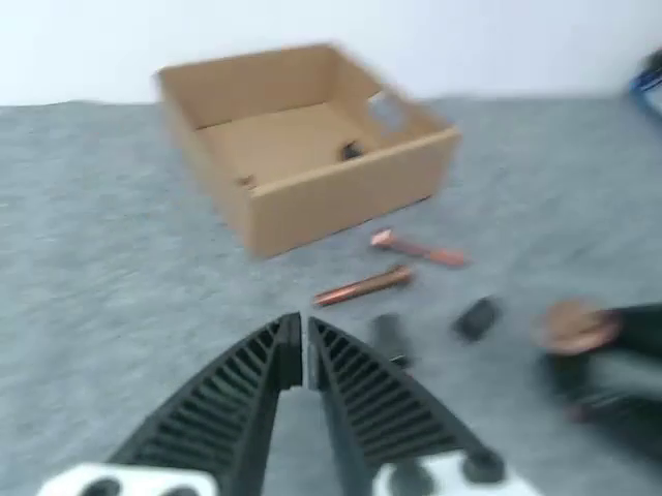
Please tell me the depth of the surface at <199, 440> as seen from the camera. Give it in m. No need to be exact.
0.08
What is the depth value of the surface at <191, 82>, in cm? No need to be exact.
42
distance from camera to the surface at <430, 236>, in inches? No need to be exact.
15
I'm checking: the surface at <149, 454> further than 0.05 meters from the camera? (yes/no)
yes
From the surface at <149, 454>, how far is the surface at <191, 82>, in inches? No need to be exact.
16
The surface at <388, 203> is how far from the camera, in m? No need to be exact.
0.39
